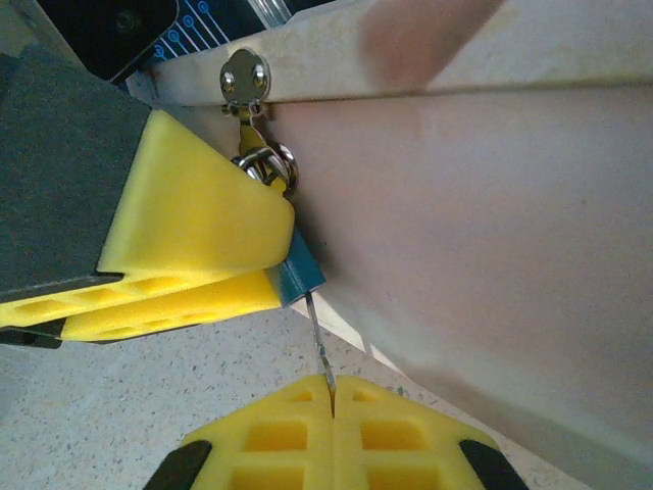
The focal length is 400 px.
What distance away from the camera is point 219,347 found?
0.917ft

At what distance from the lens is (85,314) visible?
4.15 inches

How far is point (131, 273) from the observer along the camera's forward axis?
0.073m

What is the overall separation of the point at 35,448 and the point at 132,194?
35.9 centimetres

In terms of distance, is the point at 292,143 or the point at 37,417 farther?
the point at 37,417

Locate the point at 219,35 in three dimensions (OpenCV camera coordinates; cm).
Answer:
(-18.8, -37.2, 68.9)

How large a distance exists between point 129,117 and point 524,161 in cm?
7.3

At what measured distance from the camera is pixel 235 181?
8.8 centimetres

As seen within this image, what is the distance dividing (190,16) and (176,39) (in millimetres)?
46

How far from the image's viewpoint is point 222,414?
0.243 meters

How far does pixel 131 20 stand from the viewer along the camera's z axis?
0.135m

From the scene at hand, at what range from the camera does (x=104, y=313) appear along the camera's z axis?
0.105 meters

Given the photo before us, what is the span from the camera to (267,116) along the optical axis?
98mm

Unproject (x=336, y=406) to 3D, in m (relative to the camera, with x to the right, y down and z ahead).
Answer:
(0.002, 0.030, 0.075)

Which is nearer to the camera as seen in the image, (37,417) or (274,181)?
(274,181)

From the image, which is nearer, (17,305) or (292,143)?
(17,305)

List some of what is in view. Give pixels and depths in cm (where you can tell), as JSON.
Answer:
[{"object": "key", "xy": [318, 341]}, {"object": "pink tin box", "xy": [490, 234]}, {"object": "blue padlock", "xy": [303, 278], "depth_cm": 10.0}]

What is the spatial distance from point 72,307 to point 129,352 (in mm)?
284
